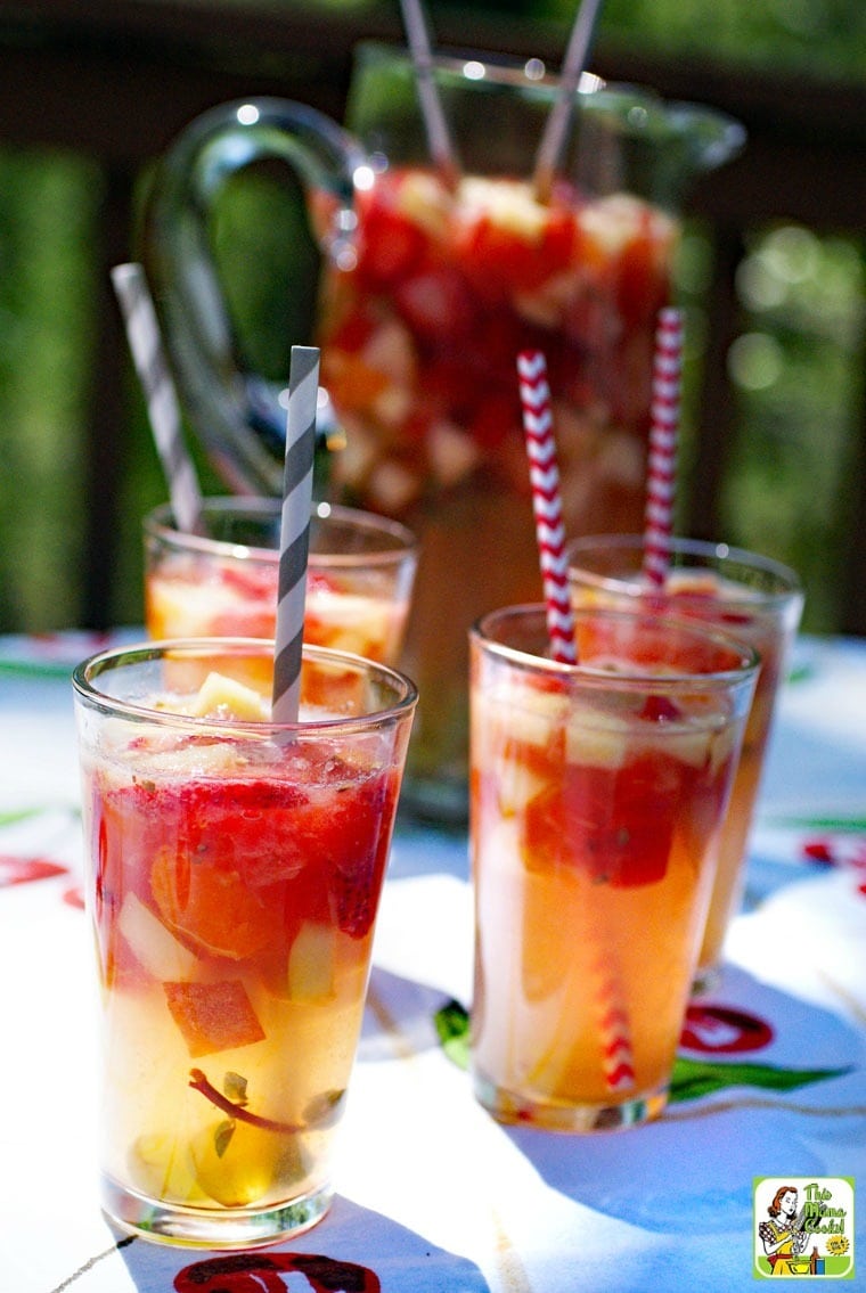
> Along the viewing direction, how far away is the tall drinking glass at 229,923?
Looks like 20.8 in.
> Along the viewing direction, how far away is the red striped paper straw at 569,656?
Looks like 24.8 in.
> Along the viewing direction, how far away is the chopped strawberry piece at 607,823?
Looks like 23.3 in.
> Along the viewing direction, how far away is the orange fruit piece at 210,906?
Looks like 20.7 in.
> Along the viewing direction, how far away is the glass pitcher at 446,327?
Looks like 30.3 in.
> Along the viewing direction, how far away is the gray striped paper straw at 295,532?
Looks like 21.7 in.
